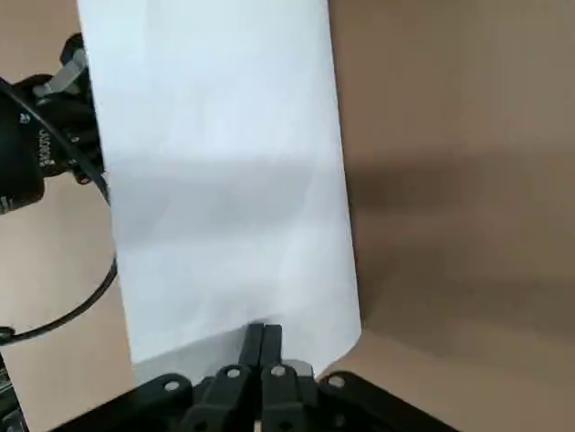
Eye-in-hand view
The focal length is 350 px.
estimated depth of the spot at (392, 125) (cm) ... 18.7
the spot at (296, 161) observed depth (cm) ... 17.7
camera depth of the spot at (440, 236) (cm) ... 18.5
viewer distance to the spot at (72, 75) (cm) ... 22.5
